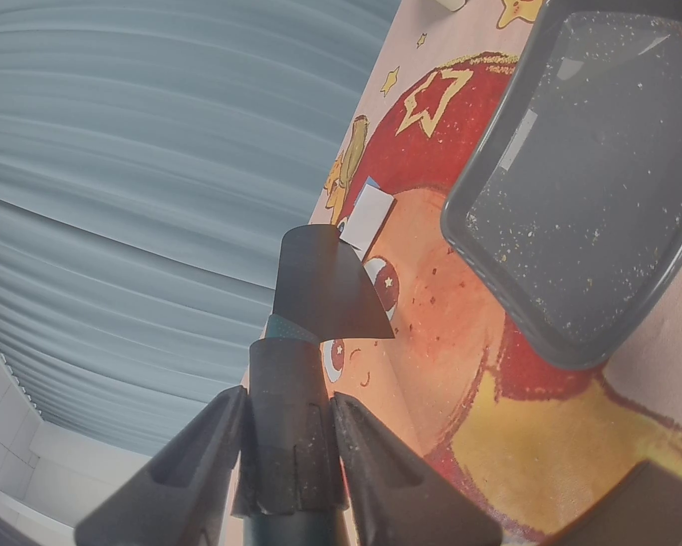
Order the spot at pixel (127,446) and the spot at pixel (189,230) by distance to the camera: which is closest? the spot at pixel (189,230)
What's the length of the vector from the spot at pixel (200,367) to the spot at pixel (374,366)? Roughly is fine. 1540 mm
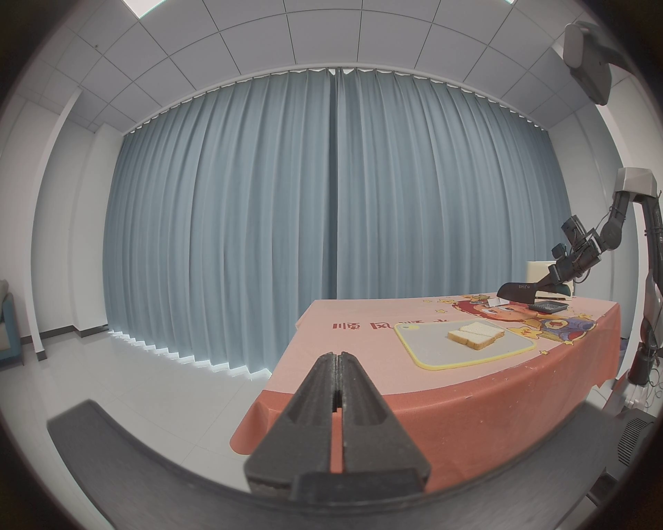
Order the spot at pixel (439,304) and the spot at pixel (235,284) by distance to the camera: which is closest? the spot at pixel (439,304)
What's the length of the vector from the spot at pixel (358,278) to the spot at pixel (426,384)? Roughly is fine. 970 mm
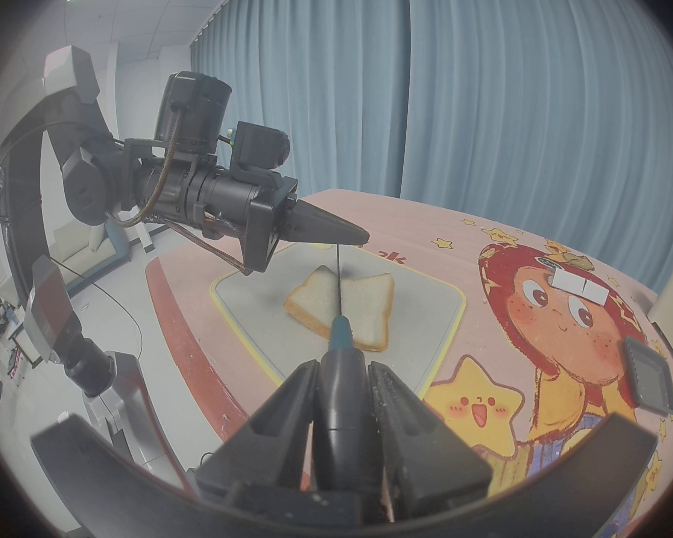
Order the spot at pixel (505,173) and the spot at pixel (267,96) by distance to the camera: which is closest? the spot at pixel (505,173)
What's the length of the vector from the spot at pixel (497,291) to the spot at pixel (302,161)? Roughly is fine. 1436 mm
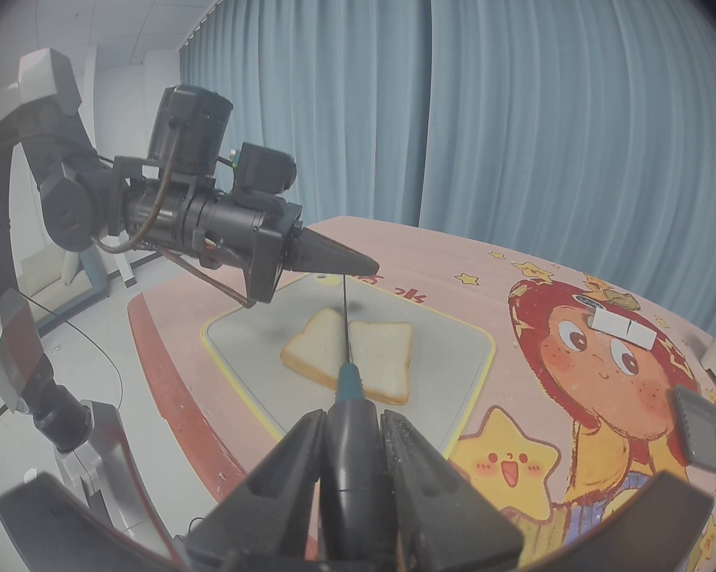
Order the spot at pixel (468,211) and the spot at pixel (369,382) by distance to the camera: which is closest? the spot at pixel (369,382)
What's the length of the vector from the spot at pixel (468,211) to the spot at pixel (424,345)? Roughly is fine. 881 mm
